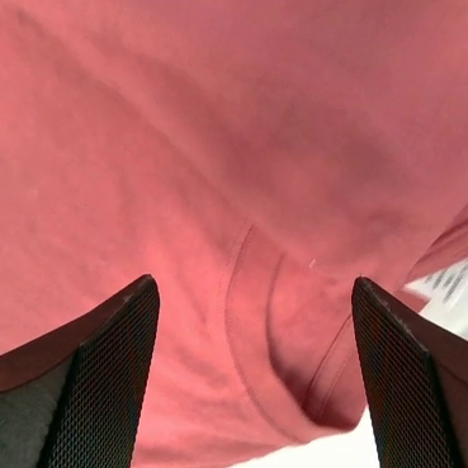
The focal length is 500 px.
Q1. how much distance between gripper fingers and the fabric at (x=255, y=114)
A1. ~8.3cm

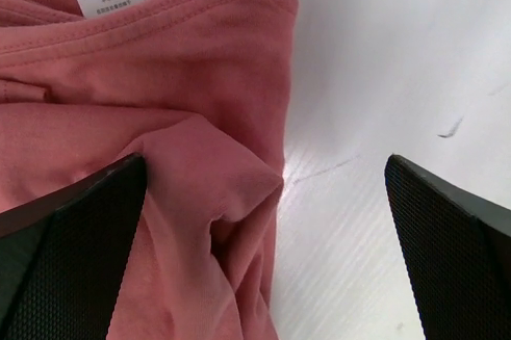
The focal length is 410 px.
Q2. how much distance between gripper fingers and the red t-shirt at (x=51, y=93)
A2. ~8.6cm

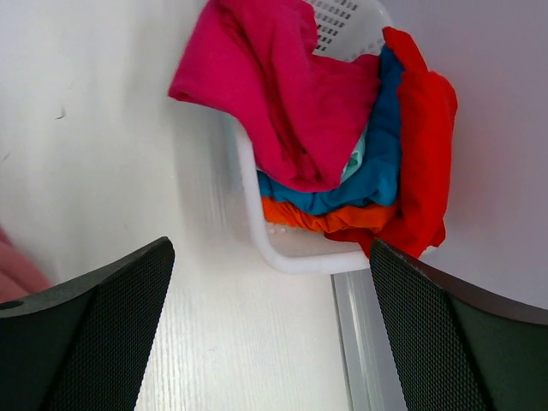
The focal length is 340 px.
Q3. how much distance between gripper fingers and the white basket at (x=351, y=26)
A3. ~42.7cm

